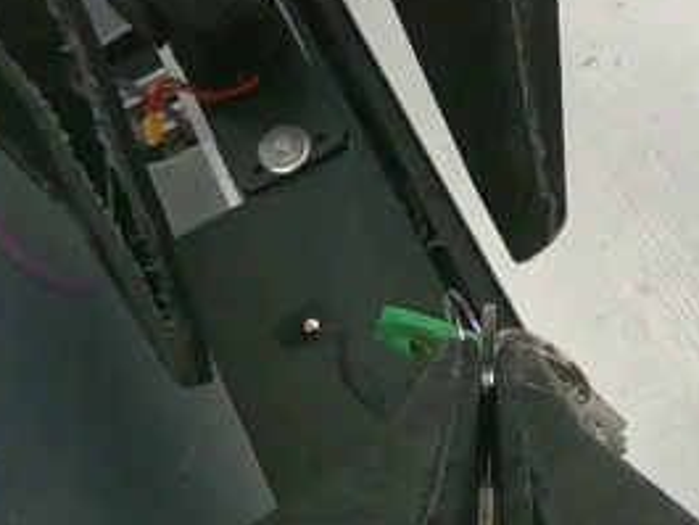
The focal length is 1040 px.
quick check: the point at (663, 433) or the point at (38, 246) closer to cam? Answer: point at (663, 433)
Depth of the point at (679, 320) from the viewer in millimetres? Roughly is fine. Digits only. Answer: 537
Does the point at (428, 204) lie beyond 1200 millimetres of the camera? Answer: No
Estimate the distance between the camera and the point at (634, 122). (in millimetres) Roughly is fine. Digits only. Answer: 576
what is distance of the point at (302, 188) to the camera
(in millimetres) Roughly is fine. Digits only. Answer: 611
